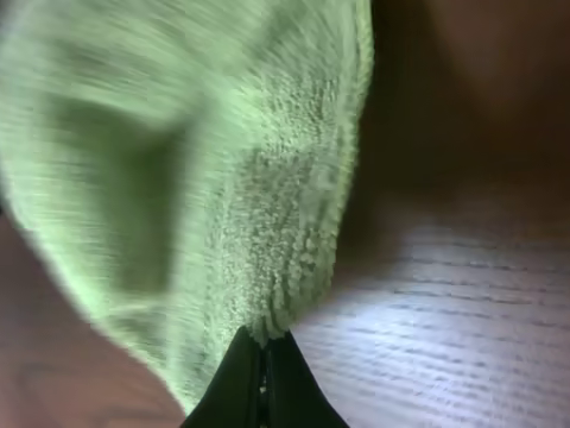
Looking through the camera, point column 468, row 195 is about 11.3cm away.
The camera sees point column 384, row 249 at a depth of 12.9cm.
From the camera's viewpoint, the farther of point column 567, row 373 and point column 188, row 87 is point column 188, row 87.
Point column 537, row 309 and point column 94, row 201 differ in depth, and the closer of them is point column 537, row 309.
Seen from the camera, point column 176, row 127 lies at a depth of 14.2cm.
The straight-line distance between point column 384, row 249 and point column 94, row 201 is 11.0cm.
